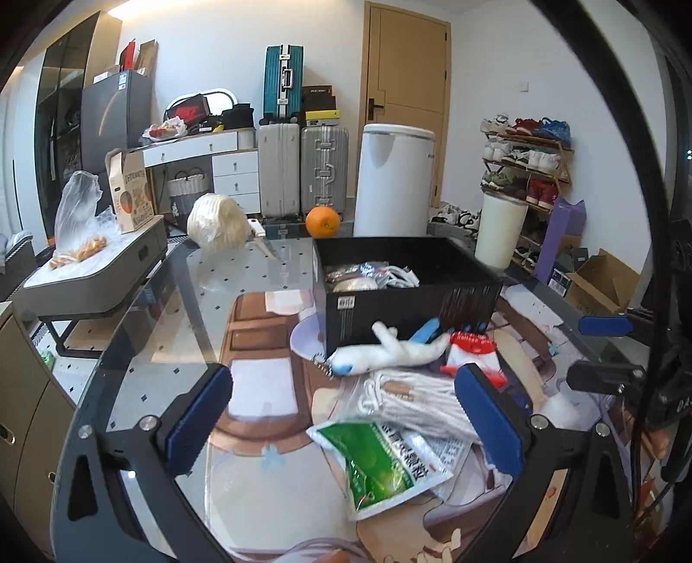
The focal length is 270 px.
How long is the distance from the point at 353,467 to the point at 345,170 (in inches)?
76.96

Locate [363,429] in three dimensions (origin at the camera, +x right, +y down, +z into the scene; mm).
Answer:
(13, 96, 161)

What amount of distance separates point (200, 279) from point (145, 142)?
1.93 metres

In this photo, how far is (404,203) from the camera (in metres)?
0.43

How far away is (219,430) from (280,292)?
199 millimetres

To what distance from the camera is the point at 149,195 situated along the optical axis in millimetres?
906

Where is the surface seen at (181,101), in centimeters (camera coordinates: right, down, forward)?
(-133.7, -151.9, 146.0)

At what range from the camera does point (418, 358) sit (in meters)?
0.20

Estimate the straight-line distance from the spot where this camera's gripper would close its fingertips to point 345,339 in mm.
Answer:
92

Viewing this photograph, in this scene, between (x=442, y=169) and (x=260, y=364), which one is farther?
(x=442, y=169)

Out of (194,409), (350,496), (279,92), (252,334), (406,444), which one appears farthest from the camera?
(279,92)

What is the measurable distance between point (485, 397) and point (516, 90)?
7.589 ft

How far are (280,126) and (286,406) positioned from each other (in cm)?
186.4

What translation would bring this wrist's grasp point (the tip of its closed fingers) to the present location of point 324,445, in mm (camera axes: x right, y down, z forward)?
(-14, 73, 27)

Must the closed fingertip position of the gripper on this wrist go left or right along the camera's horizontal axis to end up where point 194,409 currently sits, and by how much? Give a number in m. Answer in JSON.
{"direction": "left", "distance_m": 0.050}

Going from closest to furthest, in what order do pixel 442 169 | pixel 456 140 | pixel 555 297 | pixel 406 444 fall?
pixel 406 444 < pixel 555 297 < pixel 456 140 < pixel 442 169

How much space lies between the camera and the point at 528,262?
141.1cm

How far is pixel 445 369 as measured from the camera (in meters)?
0.20

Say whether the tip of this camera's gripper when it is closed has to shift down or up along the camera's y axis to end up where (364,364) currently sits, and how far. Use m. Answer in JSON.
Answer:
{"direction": "down", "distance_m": 0.024}

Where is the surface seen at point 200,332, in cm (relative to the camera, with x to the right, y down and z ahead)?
(-15.8, 4.9, 25.8)

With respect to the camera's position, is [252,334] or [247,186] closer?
[252,334]

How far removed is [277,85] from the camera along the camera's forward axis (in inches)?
55.75

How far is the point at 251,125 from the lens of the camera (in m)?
1.59

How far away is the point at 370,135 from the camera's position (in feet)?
1.29

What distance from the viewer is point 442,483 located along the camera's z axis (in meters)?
0.13

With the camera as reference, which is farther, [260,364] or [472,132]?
[472,132]

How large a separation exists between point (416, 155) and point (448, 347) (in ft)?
1.03
